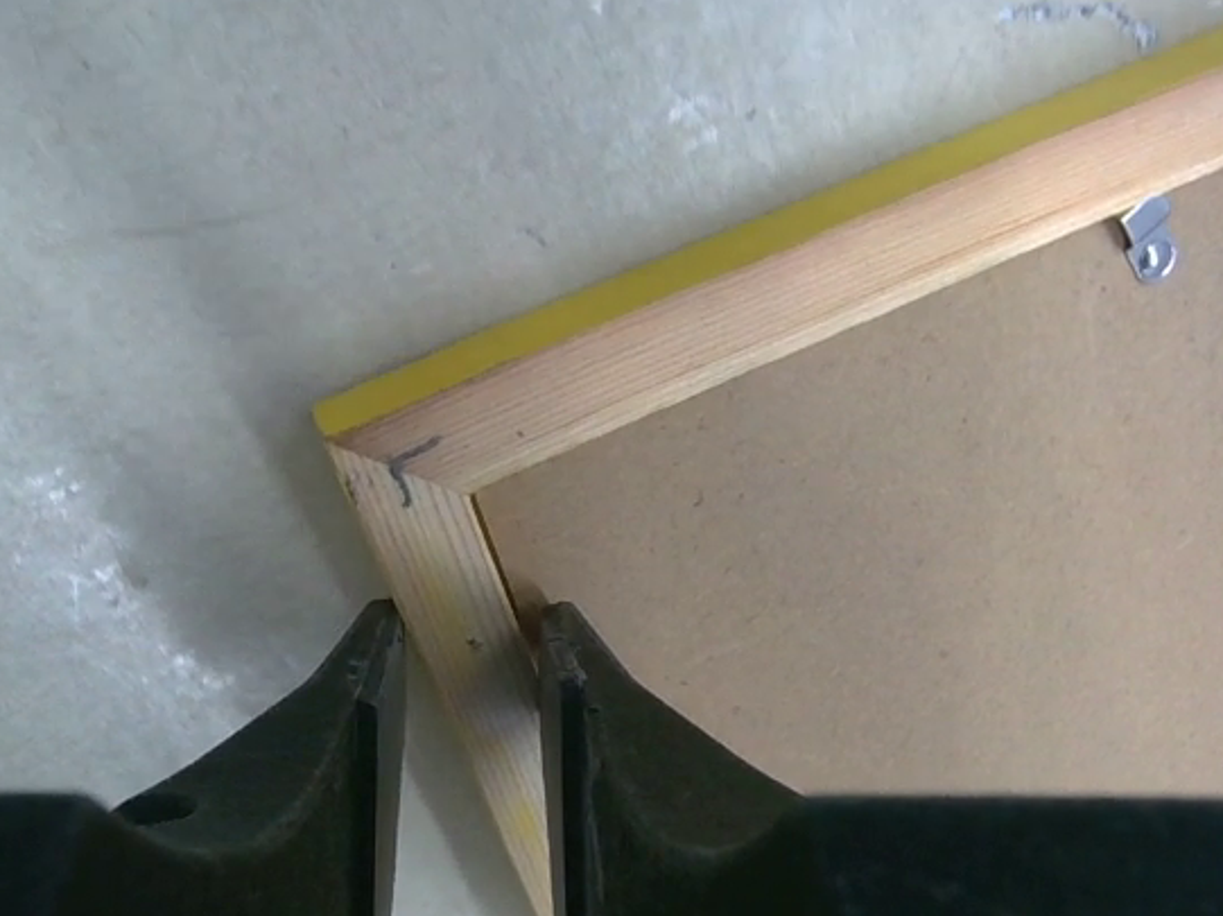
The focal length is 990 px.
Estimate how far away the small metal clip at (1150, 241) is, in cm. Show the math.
True span: about 1.3 cm
Edges: (1142, 201), (1158, 281)
Span in pixels = sqrt((1158 - 1142)^2 + (281 - 201)^2) = 82 px
Depth = focal length * true span / span in pixels = 990 * 1.3 / 82 = 15.7 cm
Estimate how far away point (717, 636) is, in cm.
16.8
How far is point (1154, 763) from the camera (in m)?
0.20
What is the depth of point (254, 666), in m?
0.16
